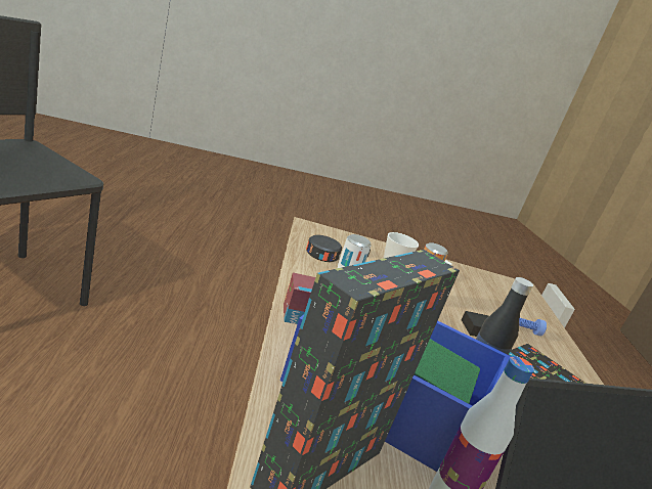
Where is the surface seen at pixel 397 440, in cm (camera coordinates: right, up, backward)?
(10.4, -28.7, -78.2)

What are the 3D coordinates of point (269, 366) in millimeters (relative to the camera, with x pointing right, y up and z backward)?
(-92, -200, -877)

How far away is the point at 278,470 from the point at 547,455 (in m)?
0.365

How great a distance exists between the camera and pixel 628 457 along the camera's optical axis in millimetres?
761

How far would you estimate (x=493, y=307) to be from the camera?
134.6 cm

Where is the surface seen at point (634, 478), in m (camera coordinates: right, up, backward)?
(0.442, -0.336, -0.768)

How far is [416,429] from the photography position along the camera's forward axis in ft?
2.507

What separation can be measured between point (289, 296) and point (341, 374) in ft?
1.553

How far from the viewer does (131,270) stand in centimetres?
218.6

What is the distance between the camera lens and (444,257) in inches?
47.51

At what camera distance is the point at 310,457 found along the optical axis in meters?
0.599

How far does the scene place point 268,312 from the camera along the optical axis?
7.193ft

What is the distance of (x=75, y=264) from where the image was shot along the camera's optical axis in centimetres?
211.0

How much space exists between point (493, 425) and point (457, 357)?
0.185 metres

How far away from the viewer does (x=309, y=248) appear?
51.57 inches
